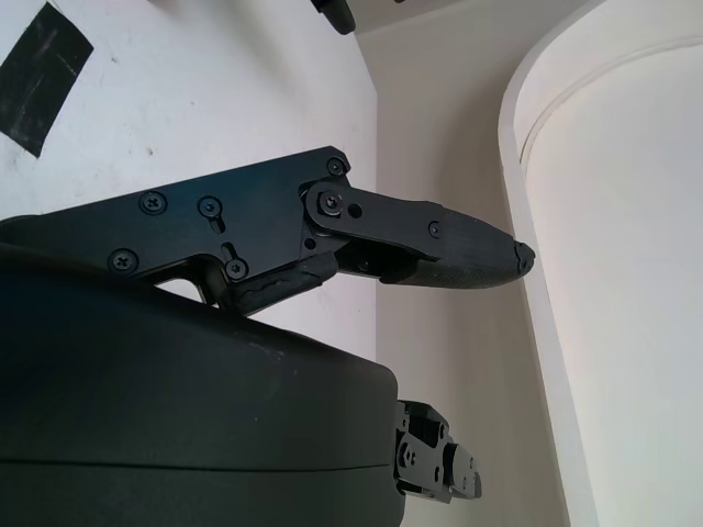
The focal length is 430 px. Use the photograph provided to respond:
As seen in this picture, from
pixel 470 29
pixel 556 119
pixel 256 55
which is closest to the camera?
pixel 256 55

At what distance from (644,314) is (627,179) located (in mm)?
216

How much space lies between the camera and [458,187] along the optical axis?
32.30 inches

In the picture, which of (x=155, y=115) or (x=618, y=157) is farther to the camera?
(x=618, y=157)

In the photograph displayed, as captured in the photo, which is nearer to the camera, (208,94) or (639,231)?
(208,94)

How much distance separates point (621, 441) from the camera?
1.657 ft

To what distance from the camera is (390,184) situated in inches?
34.98

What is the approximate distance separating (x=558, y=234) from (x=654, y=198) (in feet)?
0.451

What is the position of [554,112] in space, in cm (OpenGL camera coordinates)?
(34.4, 27.1, -76.3)

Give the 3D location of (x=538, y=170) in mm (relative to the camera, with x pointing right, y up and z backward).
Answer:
(298, 157, -720)

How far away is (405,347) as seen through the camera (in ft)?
2.258

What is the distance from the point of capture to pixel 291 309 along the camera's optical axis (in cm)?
45.2

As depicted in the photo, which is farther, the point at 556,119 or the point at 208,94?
the point at 556,119

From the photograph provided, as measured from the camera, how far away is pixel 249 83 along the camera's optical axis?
432 mm

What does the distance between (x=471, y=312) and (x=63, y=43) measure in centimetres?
58.5

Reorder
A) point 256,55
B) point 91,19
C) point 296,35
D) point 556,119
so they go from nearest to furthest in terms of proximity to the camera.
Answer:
1. point 91,19
2. point 256,55
3. point 296,35
4. point 556,119

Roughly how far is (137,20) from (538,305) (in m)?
0.487

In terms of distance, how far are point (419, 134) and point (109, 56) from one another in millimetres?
728

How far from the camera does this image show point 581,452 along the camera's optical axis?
433 mm

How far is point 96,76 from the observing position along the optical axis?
0.249m

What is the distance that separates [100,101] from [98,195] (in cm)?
5.8

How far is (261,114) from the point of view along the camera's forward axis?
44.7 centimetres

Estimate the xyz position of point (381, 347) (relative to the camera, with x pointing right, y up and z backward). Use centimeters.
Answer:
(3.4, -13.5, -70.5)
